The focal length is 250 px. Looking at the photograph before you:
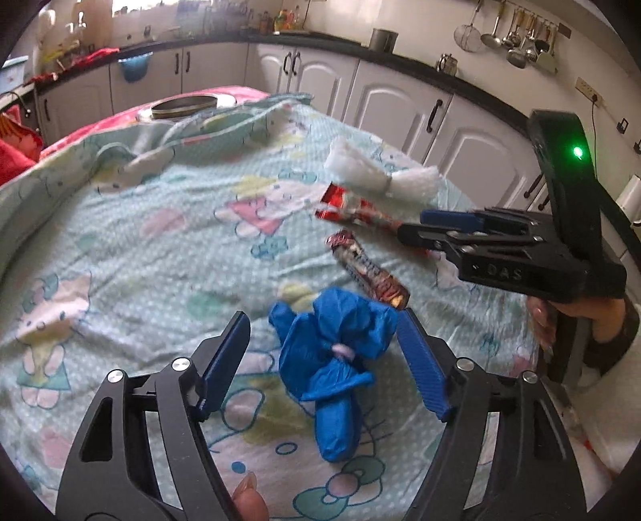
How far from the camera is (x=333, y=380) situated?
107 millimetres

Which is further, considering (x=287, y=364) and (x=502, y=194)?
(x=502, y=194)

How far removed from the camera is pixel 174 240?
0.16 m

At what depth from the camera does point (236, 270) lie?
160mm

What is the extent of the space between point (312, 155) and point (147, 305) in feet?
0.83

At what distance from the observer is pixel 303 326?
0.12m

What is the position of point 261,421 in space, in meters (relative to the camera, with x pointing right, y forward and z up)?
(-0.030, 0.101, -0.083)

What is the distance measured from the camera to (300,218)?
0.21m

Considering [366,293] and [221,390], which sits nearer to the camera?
[221,390]

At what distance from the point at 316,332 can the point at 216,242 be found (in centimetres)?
10.2

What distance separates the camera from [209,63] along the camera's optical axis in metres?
0.97

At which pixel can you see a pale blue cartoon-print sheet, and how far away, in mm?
[168, 248], 155 mm

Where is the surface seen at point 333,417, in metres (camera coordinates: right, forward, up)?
(0.006, 0.096, -0.074)

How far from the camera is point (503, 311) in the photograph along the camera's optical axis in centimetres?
18.8

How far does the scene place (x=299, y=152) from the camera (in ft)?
0.96

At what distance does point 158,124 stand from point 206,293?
0.25m

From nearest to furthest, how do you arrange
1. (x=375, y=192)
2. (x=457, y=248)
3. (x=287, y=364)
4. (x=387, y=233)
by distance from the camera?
1. (x=287, y=364)
2. (x=457, y=248)
3. (x=387, y=233)
4. (x=375, y=192)

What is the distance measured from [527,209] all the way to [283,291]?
80.9 cm

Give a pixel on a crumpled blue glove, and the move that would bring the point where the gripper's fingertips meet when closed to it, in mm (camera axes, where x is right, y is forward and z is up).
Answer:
(332, 352), offset (7, -12, -15)
